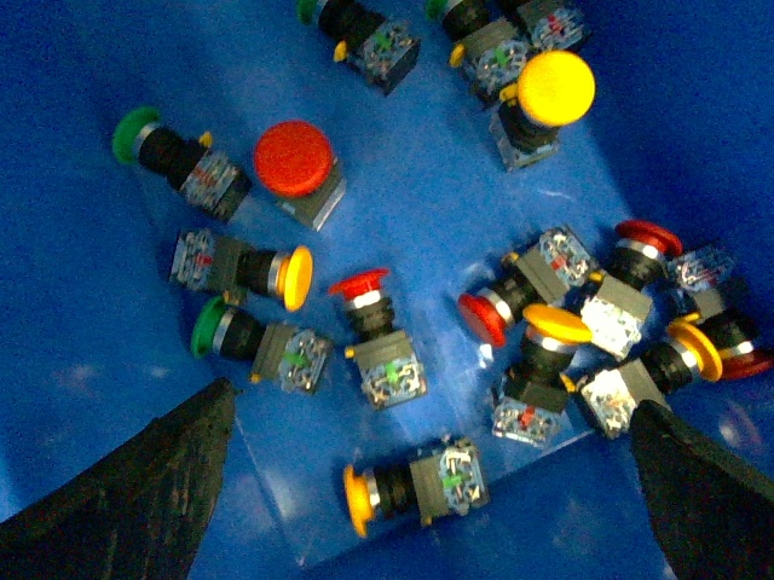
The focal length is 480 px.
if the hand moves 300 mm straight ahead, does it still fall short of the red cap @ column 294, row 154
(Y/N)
N

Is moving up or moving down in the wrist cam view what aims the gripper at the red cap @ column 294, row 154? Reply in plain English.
For the jaws to point directly at the red cap @ column 294, row 154, the camera frame direction is up.

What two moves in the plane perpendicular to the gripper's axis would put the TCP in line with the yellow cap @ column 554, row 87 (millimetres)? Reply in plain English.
The in-plane displacement from the gripper axis to the yellow cap @ column 554, row 87 amounts to 74 mm to the right and 41 mm up.

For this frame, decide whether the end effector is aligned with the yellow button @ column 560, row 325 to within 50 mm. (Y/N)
N

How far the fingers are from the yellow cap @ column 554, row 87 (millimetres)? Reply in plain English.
The yellow cap @ column 554, row 87 lies roughly 197 mm from the fingertips.

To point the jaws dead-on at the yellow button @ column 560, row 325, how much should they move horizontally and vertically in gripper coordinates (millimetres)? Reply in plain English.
To center the yellow button @ column 560, row 325 on the tool axis, the gripper moves 81 mm to the right and 67 mm down.

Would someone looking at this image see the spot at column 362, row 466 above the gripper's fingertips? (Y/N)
N.

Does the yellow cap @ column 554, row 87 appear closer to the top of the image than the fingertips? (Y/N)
Y.

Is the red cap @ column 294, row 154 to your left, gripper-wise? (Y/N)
Y

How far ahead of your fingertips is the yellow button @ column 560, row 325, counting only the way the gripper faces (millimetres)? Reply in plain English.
For the fingertips to be even with the yellow button @ column 560, row 325, the arm must advance 131 mm.

